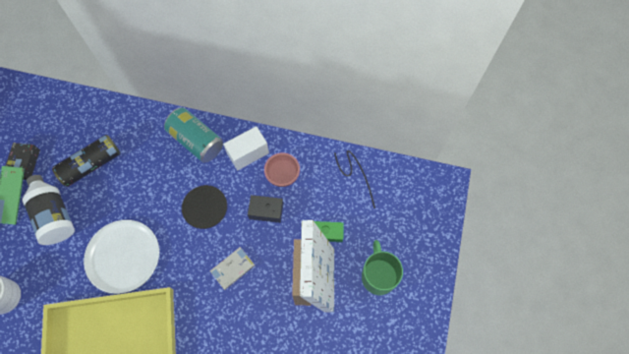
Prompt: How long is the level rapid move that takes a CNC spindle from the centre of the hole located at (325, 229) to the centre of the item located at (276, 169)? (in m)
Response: 0.164 meters

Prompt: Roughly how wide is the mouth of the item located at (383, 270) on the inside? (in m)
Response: 0.071 meters

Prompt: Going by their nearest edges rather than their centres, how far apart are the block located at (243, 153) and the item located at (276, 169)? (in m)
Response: 0.019 meters

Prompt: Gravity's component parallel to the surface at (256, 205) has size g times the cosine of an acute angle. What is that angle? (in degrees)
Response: 90 degrees

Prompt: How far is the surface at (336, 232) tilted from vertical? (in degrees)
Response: 90 degrees

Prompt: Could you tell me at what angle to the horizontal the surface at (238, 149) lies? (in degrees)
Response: 0 degrees

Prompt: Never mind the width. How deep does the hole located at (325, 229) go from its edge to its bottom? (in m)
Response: 0.006 meters

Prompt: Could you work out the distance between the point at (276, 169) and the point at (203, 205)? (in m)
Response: 0.174 meters

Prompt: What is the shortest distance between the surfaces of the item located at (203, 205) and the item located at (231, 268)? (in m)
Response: 0.073 meters

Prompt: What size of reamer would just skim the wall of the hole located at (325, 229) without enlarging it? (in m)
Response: 0.018 meters

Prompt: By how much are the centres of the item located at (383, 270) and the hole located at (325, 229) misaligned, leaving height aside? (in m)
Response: 0.144 meters

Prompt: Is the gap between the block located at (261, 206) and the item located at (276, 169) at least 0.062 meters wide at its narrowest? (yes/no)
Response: no

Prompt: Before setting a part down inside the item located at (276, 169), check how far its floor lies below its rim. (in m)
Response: 0.019 meters

